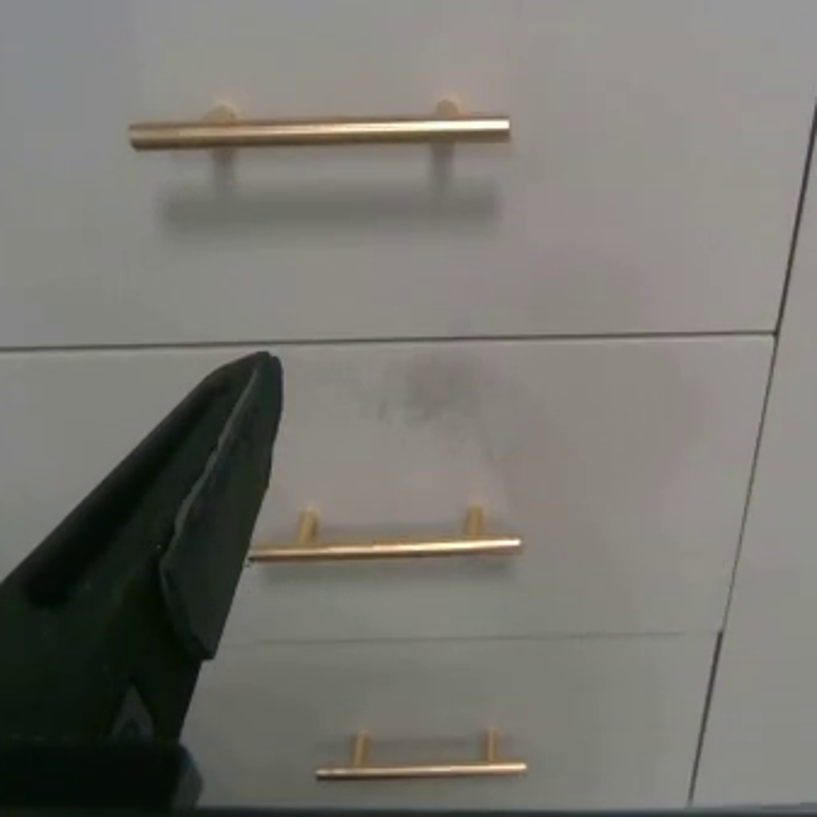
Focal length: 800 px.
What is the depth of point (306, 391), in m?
0.39
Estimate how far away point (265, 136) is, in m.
0.30
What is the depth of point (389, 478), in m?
0.43
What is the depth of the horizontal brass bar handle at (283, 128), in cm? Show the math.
Real span ~ 14.1 cm
Edges: (129, 133), (507, 121)
Apparent span = sqrt((507 - 129)**2 + (133 - 121)**2) = 378 px
Depth = focal length * real span / apparent span = 800 * 14.1 / 378 = 29.8 cm
